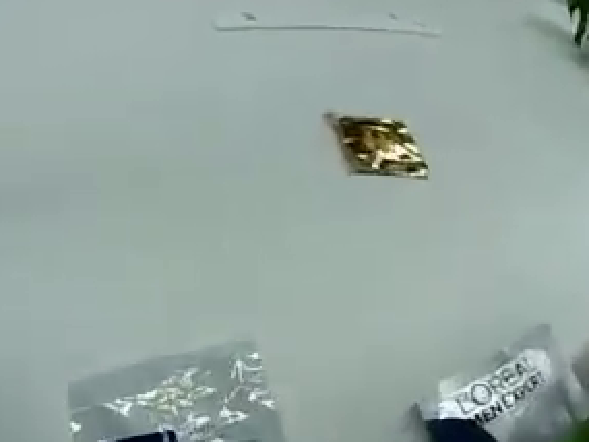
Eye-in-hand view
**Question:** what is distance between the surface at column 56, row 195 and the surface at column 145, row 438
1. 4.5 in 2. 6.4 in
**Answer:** 2. 6.4 in

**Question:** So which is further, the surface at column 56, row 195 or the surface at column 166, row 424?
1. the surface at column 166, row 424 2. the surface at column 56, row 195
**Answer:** 2. the surface at column 56, row 195

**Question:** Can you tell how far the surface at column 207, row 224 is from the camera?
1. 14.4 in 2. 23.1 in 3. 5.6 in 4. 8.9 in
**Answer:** 4. 8.9 in

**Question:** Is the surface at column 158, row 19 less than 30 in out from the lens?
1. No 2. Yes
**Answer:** 2. Yes

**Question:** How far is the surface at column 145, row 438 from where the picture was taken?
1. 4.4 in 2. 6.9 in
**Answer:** 1. 4.4 in

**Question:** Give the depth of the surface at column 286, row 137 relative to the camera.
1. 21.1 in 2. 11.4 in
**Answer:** 2. 11.4 in

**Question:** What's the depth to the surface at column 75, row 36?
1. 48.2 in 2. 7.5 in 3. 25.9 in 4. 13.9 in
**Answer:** 4. 13.9 in

